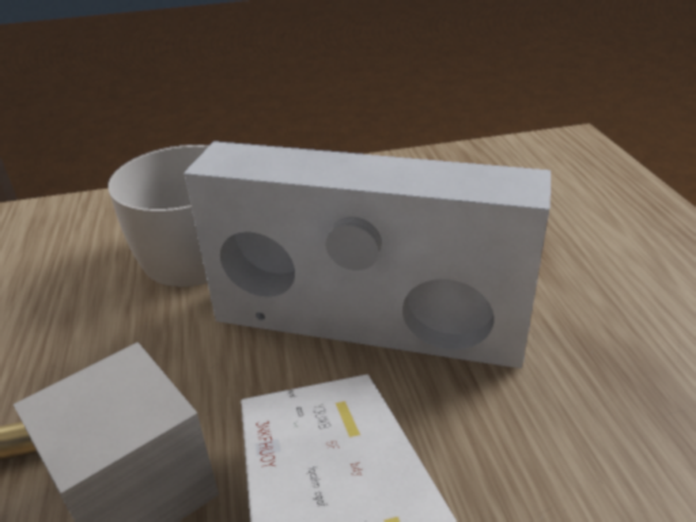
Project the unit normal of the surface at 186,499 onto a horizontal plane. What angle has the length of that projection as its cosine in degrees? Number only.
0
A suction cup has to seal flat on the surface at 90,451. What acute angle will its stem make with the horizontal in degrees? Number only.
90
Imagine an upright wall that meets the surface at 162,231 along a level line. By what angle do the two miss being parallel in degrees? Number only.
1
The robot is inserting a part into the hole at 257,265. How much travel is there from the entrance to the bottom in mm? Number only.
19
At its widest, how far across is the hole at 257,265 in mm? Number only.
39
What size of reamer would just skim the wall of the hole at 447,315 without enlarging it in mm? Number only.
43
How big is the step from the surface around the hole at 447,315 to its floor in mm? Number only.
11
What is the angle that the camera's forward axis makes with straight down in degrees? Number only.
54
